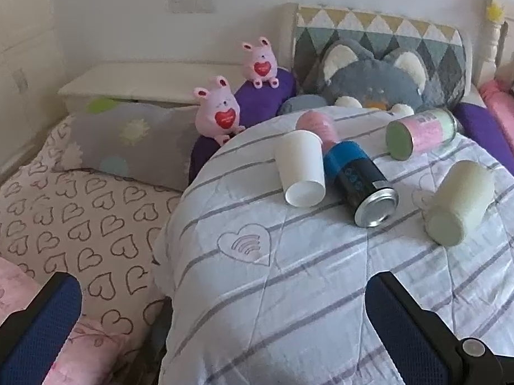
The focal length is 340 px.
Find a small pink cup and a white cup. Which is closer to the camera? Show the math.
Small pink cup: at (315, 121), depth ~ 49.9 cm
White cup: at (301, 168), depth ~ 42.1 cm
Depths: 42.1 < 49.9
Closer: white cup
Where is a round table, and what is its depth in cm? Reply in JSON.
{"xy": [312, 311], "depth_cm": 31.9}
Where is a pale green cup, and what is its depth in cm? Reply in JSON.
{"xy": [460, 202], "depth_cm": 33.6}
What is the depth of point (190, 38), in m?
1.57
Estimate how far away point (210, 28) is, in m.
1.50
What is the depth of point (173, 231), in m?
0.46
